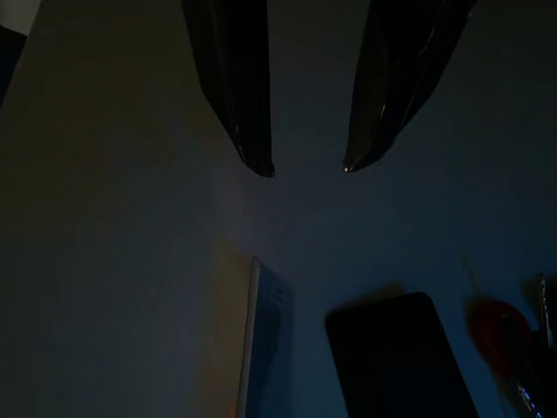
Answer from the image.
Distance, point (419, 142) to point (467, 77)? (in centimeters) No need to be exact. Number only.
3

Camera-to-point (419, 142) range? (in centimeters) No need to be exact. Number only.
8

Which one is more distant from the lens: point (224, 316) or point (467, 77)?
point (467, 77)

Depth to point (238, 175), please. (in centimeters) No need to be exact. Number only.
8

